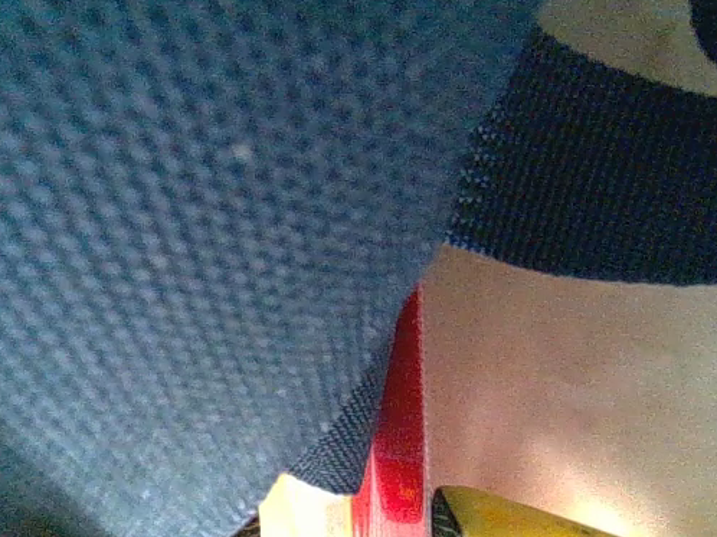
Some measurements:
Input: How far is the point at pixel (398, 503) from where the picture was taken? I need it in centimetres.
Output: Its depth is about 10.2 centimetres.
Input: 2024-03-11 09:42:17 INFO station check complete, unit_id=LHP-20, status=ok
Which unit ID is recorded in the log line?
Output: The unit ID recorded is LHP-20.
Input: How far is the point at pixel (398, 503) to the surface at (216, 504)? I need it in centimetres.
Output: roughly 5.2 centimetres
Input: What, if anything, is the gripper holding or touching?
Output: It can't be clearly seen whether the gripper is holding or touching anything, as fabric fills much of the close-up view.
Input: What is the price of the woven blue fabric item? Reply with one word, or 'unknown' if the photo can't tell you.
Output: Unknown
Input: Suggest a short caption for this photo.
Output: Close-up of woven blue fabric
